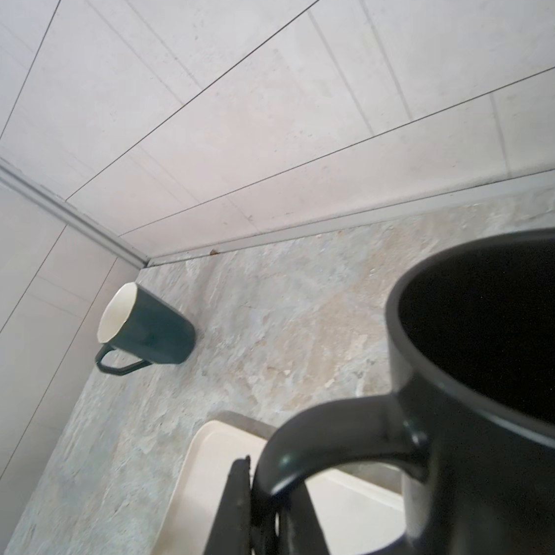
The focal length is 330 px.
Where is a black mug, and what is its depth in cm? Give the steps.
Pixel: (143, 326)
Edges: (101, 316), (174, 363)
Size in pixels = √((174 − 101)² + (363 − 316)²) = 87 px
Physical size ≈ 11.8 cm
Depth = focal length × physical size / size in pixels = 330 × 11.8 / 87 = 44.8 cm
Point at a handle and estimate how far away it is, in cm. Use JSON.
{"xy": [107, 349], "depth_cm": 44.1}
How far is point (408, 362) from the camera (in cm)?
6.1
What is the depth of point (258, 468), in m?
0.08
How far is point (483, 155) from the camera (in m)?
0.31
